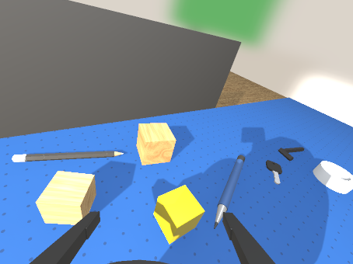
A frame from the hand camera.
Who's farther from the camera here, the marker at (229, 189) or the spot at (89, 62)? the spot at (89, 62)
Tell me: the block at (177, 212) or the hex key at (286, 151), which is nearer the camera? the block
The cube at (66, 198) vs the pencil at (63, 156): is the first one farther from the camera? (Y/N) N
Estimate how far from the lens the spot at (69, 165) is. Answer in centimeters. ~18.6 cm
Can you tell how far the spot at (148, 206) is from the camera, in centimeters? ~16.7 cm
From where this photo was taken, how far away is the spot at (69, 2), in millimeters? ~402 mm
